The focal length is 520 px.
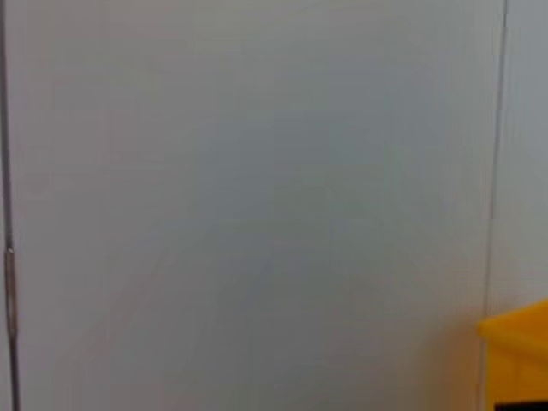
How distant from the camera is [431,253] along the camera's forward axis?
0.429m

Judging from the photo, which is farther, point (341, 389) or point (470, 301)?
point (470, 301)

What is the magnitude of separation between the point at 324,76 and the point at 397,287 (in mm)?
174

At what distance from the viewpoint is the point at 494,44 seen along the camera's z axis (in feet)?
1.468

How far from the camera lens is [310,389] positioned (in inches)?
14.35

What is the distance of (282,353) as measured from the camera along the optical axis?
0.345 metres

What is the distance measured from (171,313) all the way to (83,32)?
0.504 feet

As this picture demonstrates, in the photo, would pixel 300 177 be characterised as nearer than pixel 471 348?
Yes

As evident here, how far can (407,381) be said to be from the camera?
42.9 centimetres

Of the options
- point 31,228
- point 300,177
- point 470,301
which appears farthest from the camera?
point 470,301

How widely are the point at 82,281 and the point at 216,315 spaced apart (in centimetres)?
8.1

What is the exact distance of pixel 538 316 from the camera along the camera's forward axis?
466 millimetres

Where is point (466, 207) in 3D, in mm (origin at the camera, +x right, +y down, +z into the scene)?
(169, 0, 450)

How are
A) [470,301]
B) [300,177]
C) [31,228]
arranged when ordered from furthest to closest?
1. [470,301]
2. [300,177]
3. [31,228]

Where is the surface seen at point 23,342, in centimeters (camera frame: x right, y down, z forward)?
(-12.4, 6.8, 26.7)

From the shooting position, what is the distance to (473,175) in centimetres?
45.1

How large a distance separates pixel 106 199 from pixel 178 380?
112 millimetres

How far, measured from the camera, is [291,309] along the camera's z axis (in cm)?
34.5

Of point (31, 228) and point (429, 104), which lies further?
point (429, 104)

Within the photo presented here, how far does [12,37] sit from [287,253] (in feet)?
0.637

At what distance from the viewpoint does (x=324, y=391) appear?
37.3 cm

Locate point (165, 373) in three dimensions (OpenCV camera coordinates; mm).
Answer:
(-58, 94, 296)

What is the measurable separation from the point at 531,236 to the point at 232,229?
0.351 metres
